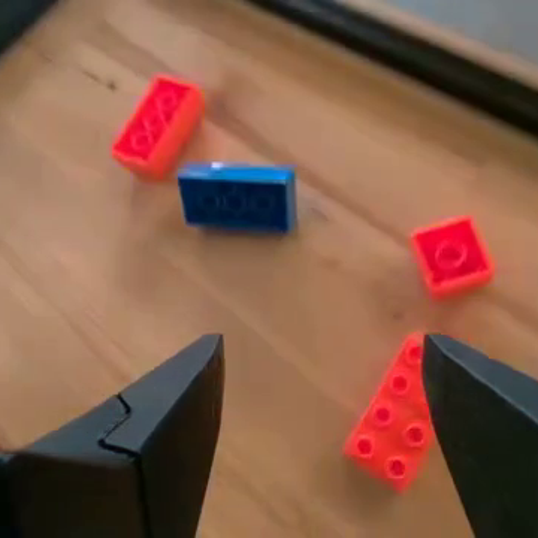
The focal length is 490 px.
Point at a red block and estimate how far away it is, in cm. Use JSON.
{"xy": [455, 260], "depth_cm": 23.8}
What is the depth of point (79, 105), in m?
0.361
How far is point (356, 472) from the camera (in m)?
0.233
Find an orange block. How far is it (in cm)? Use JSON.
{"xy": [162, 124], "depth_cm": 30.7}
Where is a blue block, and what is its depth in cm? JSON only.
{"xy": [238, 196], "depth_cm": 27.2}
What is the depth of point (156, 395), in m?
0.074
